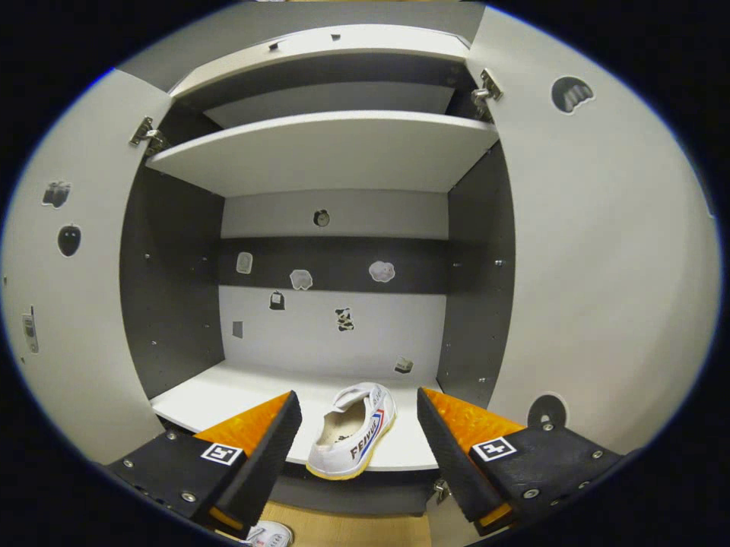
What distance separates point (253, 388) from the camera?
39 cm
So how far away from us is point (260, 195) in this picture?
48 cm
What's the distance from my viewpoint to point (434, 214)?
47 cm
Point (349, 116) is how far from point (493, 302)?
30 cm
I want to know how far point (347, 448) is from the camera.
18 cm
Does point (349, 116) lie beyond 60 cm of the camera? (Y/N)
N
